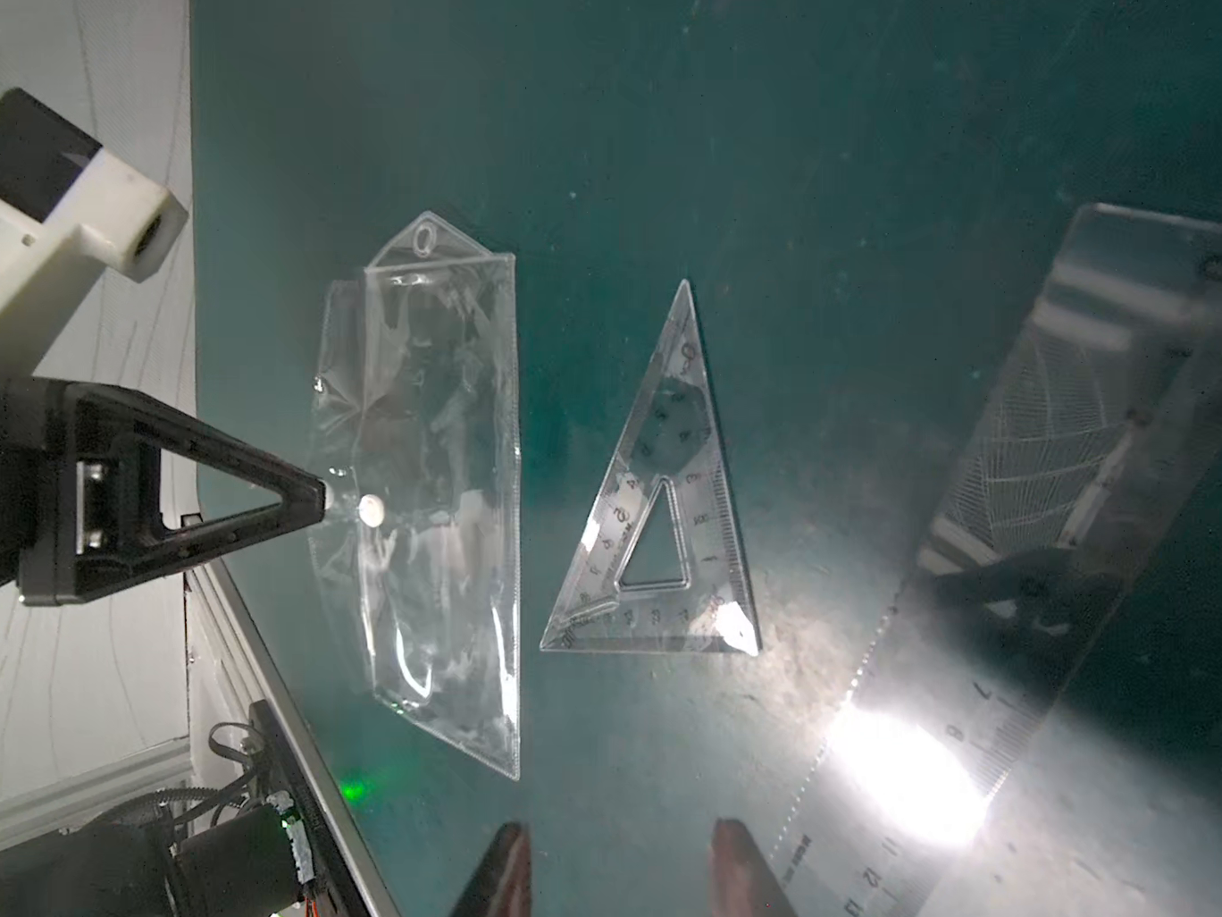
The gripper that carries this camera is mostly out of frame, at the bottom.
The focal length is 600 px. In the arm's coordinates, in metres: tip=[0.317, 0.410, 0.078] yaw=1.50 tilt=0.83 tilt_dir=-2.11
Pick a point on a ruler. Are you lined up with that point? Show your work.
Ruler: at (1171, 304)
Going straight down, the gripper lands at: (799, 728)
Gap right in the picture: about 0.056 m
Gap up in the picture: about 0.081 m
Picture right, in the arm's axes = (cos(yaw), sin(yaw)) = (cos(1.50), sin(1.50)) = (0.071, 0.997)
Picture up, in the arm's axes = (-sin(yaw), cos(yaw)) = (-0.997, 0.071)
Move = gap right * picture right + gap up * picture up = 0.056 * (0.071, 0.997) + 0.081 * (-0.997, 0.071) = (-0.077, 0.062) m
New position = tip + move = (0.317, 0.410) + (-0.077, 0.062) = (0.240, 0.472) m
Length of the move = sqrt((-0.077)^2 + 0.062^2) = 0.099 m
Lined up (within 0.02 m)? 0.099 >= 0.02, so no
